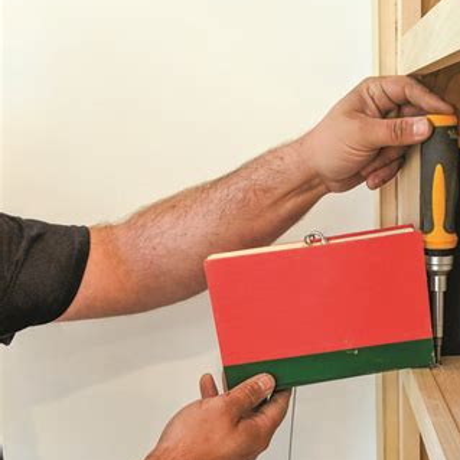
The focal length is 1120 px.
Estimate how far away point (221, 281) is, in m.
0.993
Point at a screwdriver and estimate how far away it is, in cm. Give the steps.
Position in the image: (440, 214)
Opposite edges: (437, 364), (440, 116)
Size in the image = sqrt((440 - 437)^2 + (364 - 116)^2) = 248 px
Physical size ≈ 22.6 cm
Depth = focal length * physical size / size in the image = 1120 * 22.6 / 248 = 102.1 cm
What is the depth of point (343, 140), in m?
1.118
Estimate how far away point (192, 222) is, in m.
1.209
